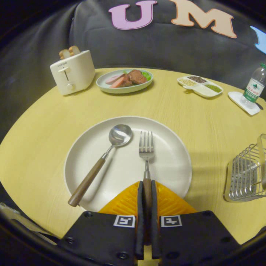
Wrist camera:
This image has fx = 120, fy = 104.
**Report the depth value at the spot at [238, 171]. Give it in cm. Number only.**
13.3

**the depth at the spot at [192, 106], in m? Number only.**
0.316

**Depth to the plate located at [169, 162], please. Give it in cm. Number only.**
19.8

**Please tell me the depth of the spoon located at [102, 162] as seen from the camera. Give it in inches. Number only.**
7.5

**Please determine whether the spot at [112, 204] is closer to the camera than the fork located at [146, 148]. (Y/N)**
Y.

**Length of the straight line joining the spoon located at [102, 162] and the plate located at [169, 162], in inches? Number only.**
4.5

